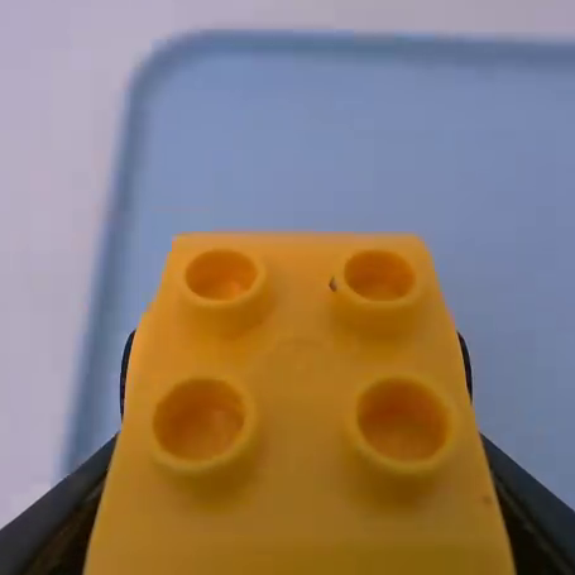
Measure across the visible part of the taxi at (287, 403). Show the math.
True size ≈ 4.5 cm
Edge pixels: (125, 403), (472, 403)
Apparent size = 472 − 125 = 347 px
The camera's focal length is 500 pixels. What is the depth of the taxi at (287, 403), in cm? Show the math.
Distance from the camera = focal length × true size ÷ apparent size = 500 × 4.5 ÷ 347 = 6.5 cm
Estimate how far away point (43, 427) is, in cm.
17.1
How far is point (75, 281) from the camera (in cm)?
18.9
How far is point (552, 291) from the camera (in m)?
0.187
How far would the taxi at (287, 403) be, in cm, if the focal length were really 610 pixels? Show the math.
Distance from the camera = focal length × true size ÷ apparent size = 610 × 4.5 ÷ 347 = 7.9 cm
